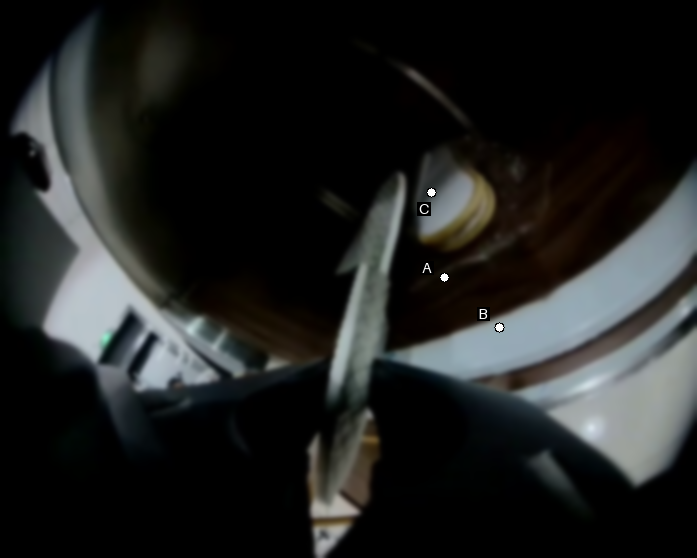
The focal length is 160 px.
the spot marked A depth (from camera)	12.0 centimeters
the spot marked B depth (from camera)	6.8 centimeters
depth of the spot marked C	16.7 centimeters
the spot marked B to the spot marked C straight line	16.1 centimeters
